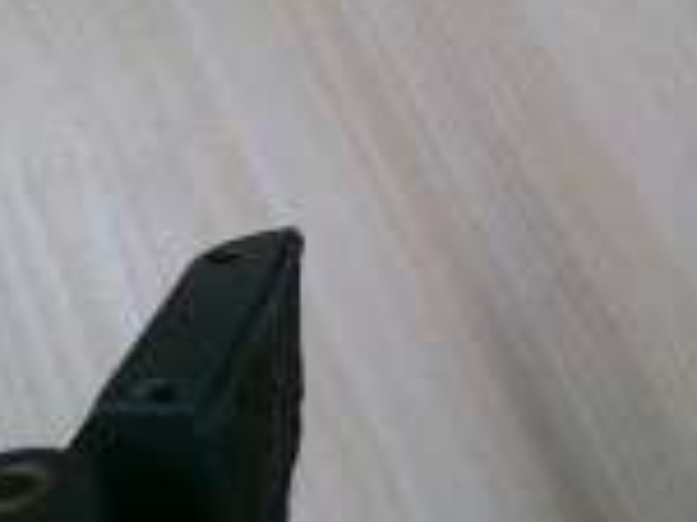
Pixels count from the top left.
Can you estimate how far the spot at pixel (x=233, y=30) is from the spot at pixel (x=486, y=422) (centimeters)? Answer in JSON. -> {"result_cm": 8.8}
At what distance from the camera does the spot at pixel (x=233, y=30) appear (centimeters)? Answer in JSON. -> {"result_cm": 19.2}
Can you tell how far the spot at pixel (x=528, y=154) is from the camera (centimeters)? Answer in JSON. -> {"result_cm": 17.5}
Estimate depth: the spot at pixel (x=583, y=418). Use centimeters. Answer in JSON. -> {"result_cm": 16.4}
please estimate depth for the spot at pixel (x=459, y=362)
Use centimeters. Answer in JSON. -> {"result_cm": 17.0}
Which is the far one, the spot at pixel (x=542, y=473) or the spot at pixel (x=237, y=43)? Answer in JSON. -> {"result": "spot at pixel (x=237, y=43)"}
How much distance separates the camera from the spot at pixel (x=486, y=422) (centimeters)? Answer in JSON. -> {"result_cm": 16.7}
Can you measure the spot at pixel (x=237, y=43) to the spot at pixel (x=583, y=418) (centimeters)? Answer in JSON. -> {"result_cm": 9.4}
